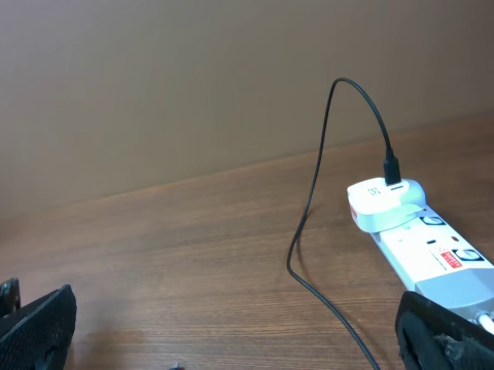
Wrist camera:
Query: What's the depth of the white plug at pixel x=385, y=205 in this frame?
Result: roughly 31.7cm
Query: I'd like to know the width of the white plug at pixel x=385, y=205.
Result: roughly 6.8cm
